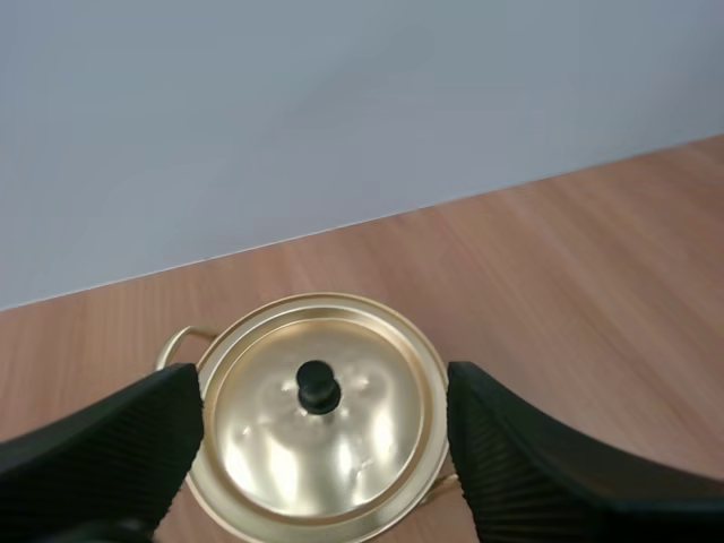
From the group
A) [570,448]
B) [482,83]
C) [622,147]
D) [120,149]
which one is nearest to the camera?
[570,448]

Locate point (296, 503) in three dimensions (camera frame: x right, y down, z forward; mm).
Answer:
(-41, 130, 244)

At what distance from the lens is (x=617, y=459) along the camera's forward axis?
66 mm

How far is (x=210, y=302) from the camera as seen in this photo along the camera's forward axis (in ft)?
1.420

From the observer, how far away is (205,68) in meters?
0.329

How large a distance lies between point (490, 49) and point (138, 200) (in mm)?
346

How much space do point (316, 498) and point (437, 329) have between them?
7.90 inches

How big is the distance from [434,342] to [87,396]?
300 mm

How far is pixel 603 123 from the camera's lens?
0.524 m

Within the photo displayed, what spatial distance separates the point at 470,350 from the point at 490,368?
0.024 m

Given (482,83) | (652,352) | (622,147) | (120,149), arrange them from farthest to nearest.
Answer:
(622,147) > (482,83) > (652,352) > (120,149)

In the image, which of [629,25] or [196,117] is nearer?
[196,117]

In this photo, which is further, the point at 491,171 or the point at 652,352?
the point at 491,171

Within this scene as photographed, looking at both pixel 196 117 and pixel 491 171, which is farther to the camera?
pixel 491 171

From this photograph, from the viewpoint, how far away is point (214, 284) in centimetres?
44.9

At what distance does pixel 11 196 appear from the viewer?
1.132ft

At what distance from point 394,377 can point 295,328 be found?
83 millimetres

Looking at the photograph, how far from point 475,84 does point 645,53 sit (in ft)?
0.682

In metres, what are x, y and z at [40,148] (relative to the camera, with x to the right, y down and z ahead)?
(-0.248, -0.092, 0.328)

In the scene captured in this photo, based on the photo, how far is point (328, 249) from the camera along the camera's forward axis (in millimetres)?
481

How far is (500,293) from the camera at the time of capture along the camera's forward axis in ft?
1.429

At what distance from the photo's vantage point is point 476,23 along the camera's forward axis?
0.379 metres

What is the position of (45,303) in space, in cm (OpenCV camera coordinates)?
(-32.2, 3.3, 43.3)
